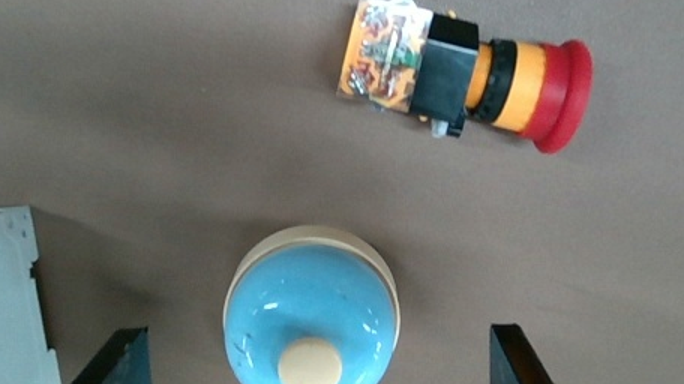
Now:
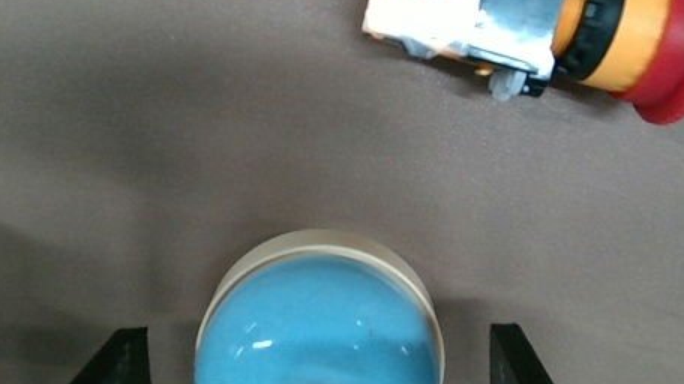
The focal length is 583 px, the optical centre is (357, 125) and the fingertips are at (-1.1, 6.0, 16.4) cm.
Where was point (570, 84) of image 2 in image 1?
[486, 123]
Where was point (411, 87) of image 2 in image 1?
[376, 124]
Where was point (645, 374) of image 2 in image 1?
[550, 328]
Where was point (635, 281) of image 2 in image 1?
[540, 260]
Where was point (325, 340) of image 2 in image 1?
[314, 302]
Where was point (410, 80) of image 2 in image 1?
[374, 118]
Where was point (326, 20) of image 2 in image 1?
[313, 77]
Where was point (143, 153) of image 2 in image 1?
[182, 172]
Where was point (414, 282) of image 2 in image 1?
[377, 262]
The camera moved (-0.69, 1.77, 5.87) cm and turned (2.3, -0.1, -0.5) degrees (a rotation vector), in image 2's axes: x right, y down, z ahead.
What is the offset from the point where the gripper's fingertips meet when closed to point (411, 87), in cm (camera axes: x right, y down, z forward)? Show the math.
Match in image 1: (376, 124)
Lens distortion: small
Corrected for the turn = (376, 124) rotated by (-2.3, 0.1, 0.5) degrees = (377, 148)
Disparity in y = 148 − 87 = 61 px
Pixels from centre = 148 − 125 = 23 px
Depth = (focal length × move down − pixels from centre × move ahead) ÷ disparity = (583 × 1.77 − 23 × 5.87) ÷ 61 = (1031.91 − 135.01) ÷ 61 = 896.9 ÷ 61 = 14.7 cm
Right of the camera = (x − centre x) × depth ÷ focal length = (411 − 357) × 14.7 ÷ 583 = 1.4 cm
Down from the camera = (y − centre y) × depth ÷ focal length = (87 − 125) × 14.7 ÷ 583 = -1.0 cm
From the fingertips = (right, down, depth) − fingertips = (1.4, -1.0, 14.7) − (-1.1, 6.0, 16.4) = (2.5, -7.0, -1.7) cm
Between the fingers? no
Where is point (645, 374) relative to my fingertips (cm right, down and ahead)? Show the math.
Match in image 1: (550, 328)
Lens distortion: small
Corrected for the turn = (550, 328) rotated by (-2.3, 0.1, 0.5) degrees = (552, 356)
Disparity in x = 552 − 645 = -93 px
Pixels from centre = 552 − 357 = 195 px
Depth = (focal length × move right − pixels from centre × move ahead) ÷ disparity = (583 × (-0.69) − 195 × 5.87) ÷ (-93) = (-402.27 − 1144.65) ÷ (-93) = -1546.92 ÷ (-93) = 16.6 cm
Right of the camera = (x − centre x) × depth ÷ focal length = (645 − 357) × 16.6 ÷ 583 = 8.2 cm
Down from the camera = (y − centre y) × depth ÷ focal length = (374 − 125) × 16.6 ÷ 583 = 7.1 cm
From the fingertips = (right, down, depth) − fingertips = (8.2, 7.1, 16.6) − (-1.1, 6.0, 16.4) = (9.3, 1.1, 0.2) cm
Between the fingers? no
